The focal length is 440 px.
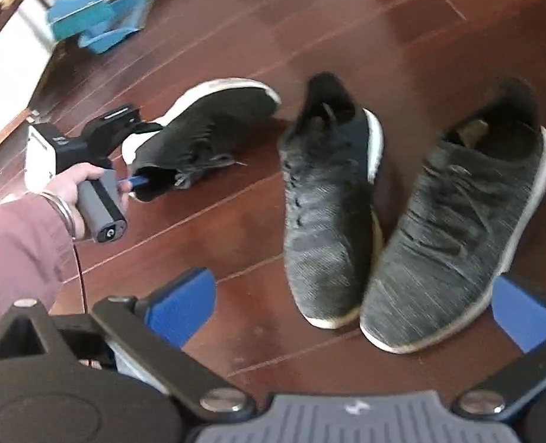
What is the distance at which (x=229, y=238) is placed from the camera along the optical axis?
0.563 metres

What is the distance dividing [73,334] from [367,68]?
0.570 m

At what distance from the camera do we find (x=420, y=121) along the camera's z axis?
48.5 cm

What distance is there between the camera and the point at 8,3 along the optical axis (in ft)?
3.797

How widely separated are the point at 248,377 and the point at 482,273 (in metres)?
0.266

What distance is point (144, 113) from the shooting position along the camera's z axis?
85.6 centimetres

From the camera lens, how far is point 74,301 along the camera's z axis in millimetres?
692

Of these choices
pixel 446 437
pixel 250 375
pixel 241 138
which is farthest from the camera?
pixel 241 138

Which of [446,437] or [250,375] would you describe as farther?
[250,375]

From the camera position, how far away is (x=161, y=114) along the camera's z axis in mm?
812

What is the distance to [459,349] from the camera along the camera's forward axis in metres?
0.350

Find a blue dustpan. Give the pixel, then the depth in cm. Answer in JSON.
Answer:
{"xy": [105, 29], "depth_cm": 122.6}

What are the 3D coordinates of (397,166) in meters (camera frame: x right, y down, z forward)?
(0.139, -0.061, 0.475)

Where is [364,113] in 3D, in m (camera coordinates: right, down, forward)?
(0.095, -0.113, 0.441)

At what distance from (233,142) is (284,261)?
22.8cm

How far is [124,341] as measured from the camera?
80 mm

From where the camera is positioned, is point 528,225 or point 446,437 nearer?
point 446,437

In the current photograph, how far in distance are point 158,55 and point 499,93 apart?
0.840m
